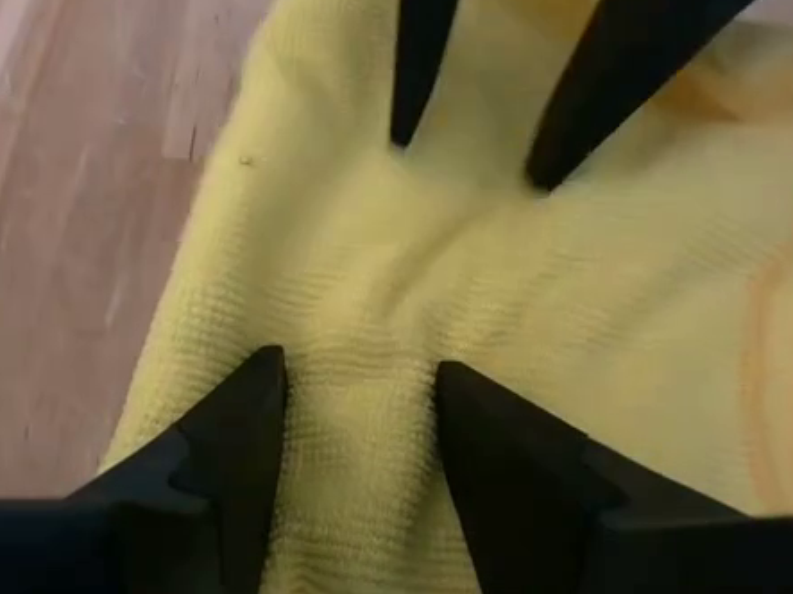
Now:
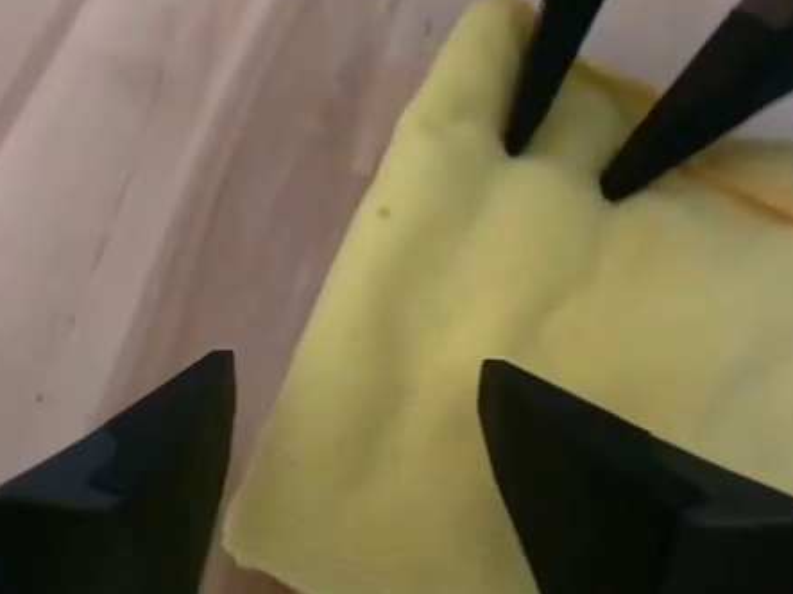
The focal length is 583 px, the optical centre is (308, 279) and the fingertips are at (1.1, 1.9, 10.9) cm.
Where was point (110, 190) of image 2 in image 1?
out of view
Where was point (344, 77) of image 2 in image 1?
[140, 54]
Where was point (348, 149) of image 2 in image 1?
[156, 134]
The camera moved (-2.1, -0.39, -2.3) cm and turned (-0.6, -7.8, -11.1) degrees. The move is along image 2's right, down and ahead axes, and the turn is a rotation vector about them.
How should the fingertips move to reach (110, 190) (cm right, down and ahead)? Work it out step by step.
Match in image 1: out of view, so can't triangulate
Depth by eye ≈ 14.9 cm
Right of the camera = (x - centre x) × depth / focal length = (110 - 308) × 14.9 / 583 = -5.1 cm
Down from the camera = (y - centre y) × depth / focal length = (190 - 279) × 14.9 / 583 = -2.3 cm
Offset = (right, down, depth) - fingertips = (-5.1, -2.3, 14.9) - (1.1, 1.9, 10.9) = (-6.2, -4.2, 4.0) cm
If I closed now, would that point be between the fingertips? no
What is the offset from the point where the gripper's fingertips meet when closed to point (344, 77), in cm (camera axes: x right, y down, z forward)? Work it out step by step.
Match in image 1: (140, 54)
Lens distortion: small
Without the rotation = (140, 54) rotated by (0.6, 7.8, 11.1) degrees = (268, 32)
Disparity in x = 268 - 344 = -76 px
Pixels from centre = 268 - 308 = -40 px
Depth = (focal length × move right - pixels from centre × move ahead) / disparity = (583 × (-2.1) - (-40) × (-2.3)) / (-76) = (-1224.3 - 92) / (-76) = -1316.3 / (-76) = 17.3 cm
Right of the camera = (x - centre x) × depth / focal length = (344 - 308) × 17.3 / 583 = 1.1 cm
Down from the camera = (y - centre y) × depth / focal length = (77 - 279) × 17.3 / 583 = -6.0 cm
Offset = (right, down, depth) - fingertips = (1.1, -6.0, 17.3) - (1.1, 1.9, 10.9) = (0.0, -7.9, 6.4) cm
If I closed now, would that point be between the fingertips? no
